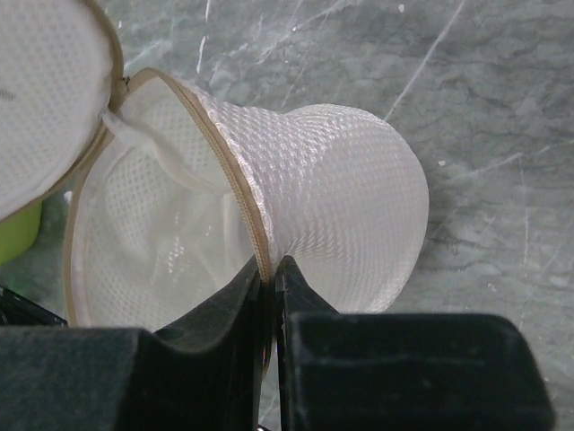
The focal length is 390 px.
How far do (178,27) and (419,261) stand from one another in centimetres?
28.0

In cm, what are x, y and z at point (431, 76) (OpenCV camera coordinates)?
(9.6, -9.2, 25.7)

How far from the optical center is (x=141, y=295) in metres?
0.220

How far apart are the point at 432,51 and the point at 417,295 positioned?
0.545 ft

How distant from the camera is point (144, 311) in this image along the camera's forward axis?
219 millimetres

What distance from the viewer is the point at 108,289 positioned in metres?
0.219

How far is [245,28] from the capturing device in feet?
1.024

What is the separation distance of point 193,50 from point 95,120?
17.4 cm

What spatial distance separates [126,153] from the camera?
20.5 centimetres

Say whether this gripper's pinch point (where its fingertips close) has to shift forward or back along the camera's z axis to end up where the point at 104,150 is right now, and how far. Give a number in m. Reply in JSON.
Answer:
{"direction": "forward", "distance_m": 0.055}

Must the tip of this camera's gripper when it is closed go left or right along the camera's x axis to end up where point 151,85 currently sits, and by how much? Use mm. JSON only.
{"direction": "left", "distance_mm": 57}

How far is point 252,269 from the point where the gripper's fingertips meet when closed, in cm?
3.0

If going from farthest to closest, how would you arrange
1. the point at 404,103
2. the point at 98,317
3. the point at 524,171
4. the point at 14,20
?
the point at 404,103 → the point at 524,171 → the point at 98,317 → the point at 14,20

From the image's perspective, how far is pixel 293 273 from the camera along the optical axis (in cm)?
11.6

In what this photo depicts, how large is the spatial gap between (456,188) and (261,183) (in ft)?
0.573

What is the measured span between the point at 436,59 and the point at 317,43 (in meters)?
0.086

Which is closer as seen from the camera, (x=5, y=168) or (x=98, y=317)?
(x=5, y=168)

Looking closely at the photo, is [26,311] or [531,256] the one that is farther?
[26,311]

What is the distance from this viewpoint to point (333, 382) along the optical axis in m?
0.031

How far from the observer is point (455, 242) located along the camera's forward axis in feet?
0.854

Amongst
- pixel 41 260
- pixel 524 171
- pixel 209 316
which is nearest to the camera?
pixel 209 316

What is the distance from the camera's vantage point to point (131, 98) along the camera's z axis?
186 mm

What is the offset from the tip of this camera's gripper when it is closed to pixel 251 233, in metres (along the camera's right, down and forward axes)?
(-0.006, -0.013, -0.028)

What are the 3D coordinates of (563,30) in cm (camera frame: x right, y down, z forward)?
(16.2, -10.8, 22.5)

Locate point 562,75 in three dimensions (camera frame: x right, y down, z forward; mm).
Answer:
(163, -82, 227)

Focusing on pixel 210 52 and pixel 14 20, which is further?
pixel 210 52

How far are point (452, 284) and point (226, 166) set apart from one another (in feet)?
0.661
